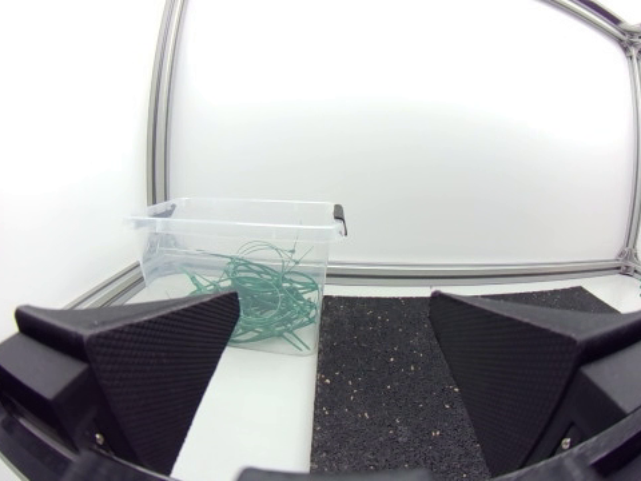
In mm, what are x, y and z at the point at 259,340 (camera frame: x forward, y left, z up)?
(371, 78, -129)

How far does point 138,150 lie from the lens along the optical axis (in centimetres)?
52.2

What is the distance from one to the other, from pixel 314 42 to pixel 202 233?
0.459m

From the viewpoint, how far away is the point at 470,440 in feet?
0.693

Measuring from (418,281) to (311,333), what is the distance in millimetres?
323

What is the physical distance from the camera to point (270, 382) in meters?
0.317

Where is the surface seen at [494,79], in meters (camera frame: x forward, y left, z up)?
(0.521, -0.386, 0.352)

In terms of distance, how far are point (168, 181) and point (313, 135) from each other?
334 millimetres

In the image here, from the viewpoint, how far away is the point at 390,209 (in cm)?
61.4

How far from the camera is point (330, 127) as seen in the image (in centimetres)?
57.2

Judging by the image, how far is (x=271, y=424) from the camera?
25.5 cm

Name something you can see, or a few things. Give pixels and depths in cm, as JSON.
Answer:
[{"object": "bin", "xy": [241, 205], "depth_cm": 48.1}]

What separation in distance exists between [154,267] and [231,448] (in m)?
0.237

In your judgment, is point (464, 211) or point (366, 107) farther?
point (464, 211)

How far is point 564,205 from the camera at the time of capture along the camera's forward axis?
0.591m

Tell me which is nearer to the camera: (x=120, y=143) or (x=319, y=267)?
(x=319, y=267)

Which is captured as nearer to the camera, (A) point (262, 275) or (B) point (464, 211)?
(A) point (262, 275)

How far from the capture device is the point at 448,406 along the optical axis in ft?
0.850
